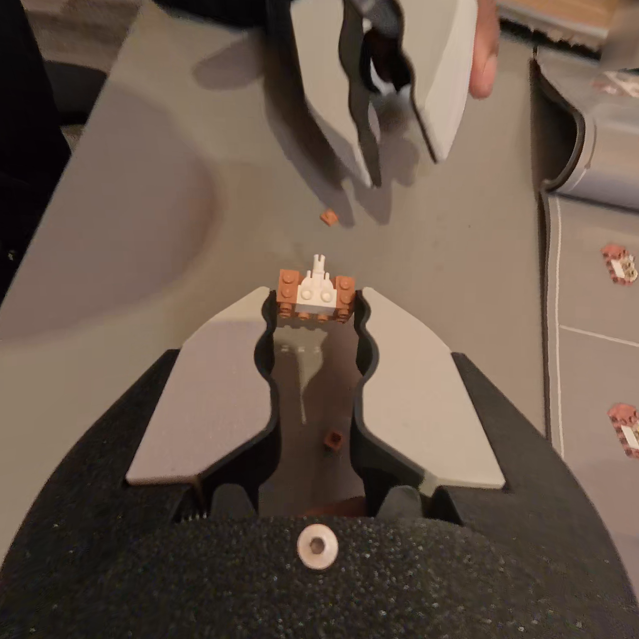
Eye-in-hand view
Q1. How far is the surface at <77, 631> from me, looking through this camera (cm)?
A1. 4.1 cm or so.

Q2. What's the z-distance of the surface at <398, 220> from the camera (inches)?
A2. It's roughly 8.0 in from the lens.

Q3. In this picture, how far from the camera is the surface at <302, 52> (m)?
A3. About 0.153 m from the camera.

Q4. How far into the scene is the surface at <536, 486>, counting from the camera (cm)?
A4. It's 6.3 cm away.

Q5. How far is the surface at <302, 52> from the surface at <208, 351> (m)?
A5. It comes to 0.147 m.

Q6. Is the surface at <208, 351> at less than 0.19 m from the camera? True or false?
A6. true

